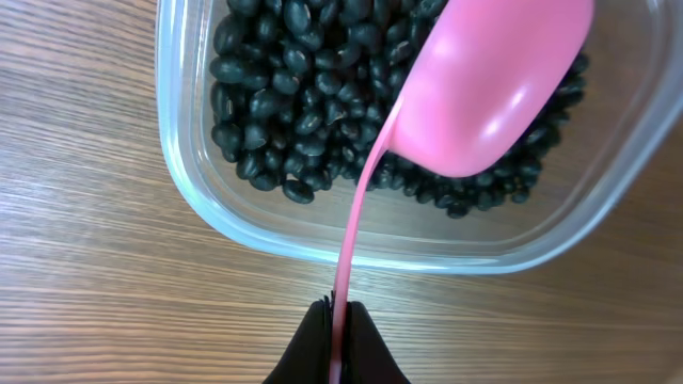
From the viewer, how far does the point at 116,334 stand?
0.699 feet

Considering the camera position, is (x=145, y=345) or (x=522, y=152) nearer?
(x=522, y=152)

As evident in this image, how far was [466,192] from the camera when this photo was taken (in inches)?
6.21

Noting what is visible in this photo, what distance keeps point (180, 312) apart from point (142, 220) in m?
0.070

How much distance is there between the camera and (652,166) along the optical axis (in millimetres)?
234

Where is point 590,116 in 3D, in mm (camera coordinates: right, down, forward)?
(150, -44, 203)

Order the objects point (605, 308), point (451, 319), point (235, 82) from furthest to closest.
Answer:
point (605, 308) → point (451, 319) → point (235, 82)

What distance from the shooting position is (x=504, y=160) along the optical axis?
0.491 ft

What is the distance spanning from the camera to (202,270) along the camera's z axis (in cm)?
20.2

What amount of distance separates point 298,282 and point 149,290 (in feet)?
0.286

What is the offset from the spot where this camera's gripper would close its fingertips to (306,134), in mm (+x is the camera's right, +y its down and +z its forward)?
(-10, -54, 25)

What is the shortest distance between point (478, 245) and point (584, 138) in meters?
0.093

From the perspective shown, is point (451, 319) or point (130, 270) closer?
point (130, 270)

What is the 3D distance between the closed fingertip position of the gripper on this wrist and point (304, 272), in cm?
12.6

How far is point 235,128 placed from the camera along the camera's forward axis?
0.108 m

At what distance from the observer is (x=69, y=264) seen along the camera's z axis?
0.602ft

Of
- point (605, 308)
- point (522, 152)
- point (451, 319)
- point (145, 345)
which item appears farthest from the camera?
point (605, 308)

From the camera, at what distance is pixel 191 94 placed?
0.291 feet

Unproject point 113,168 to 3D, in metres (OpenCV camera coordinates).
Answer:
(-0.107, -0.011, 0.163)

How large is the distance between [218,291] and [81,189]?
9.3 cm

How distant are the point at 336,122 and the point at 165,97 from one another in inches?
2.24

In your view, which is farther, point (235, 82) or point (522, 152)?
point (522, 152)

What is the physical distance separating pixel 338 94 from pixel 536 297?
25.9 cm

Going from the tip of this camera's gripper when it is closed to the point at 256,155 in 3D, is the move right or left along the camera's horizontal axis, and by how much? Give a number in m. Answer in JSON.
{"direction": "left", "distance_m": 0.027}

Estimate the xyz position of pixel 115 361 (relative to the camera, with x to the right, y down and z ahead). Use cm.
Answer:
(-14.5, 11.1, 22.4)

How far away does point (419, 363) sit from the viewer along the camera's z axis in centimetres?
29.4

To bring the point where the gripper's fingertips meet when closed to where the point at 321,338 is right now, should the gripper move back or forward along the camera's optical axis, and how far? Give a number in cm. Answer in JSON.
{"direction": "back", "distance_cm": 2.4}
